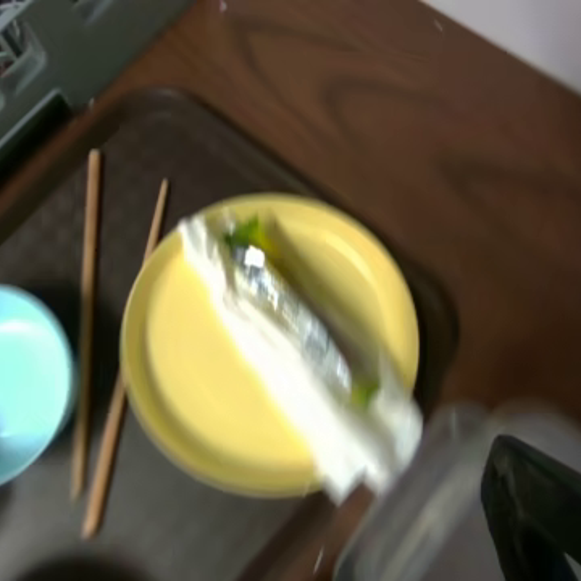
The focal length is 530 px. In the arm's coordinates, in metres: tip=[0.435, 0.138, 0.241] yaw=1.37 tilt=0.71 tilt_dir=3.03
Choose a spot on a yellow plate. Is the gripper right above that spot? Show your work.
Yellow plate: pixel (213, 422)
Spot straight below the gripper: (247, 451)
Error right in the image ~ -0.022 m
Error up in the image ~ 0.018 m
Image right, in the arm's axes = (cos(yaw), sin(yaw)) = (cos(1.37), sin(1.37)) = (0.199, 0.980)
Image up, in the arm's axes = (-sin(yaw), cos(yaw)) = (-0.980, 0.199)
Move = error right * image right + error up * image up = -0.022 * (0.199, 0.980) + 0.018 * (-0.980, 0.199) = (-0.022, -0.018) m
New position = tip + move = (0.435, 0.138) + (-0.022, -0.018) = (0.413, 0.120) m
Distance to move = sqrt((-0.022)**2 + (-0.018)**2) = 0.028 m
Lined up (within 0.02 m)? 0.028 >= 0.02, so no
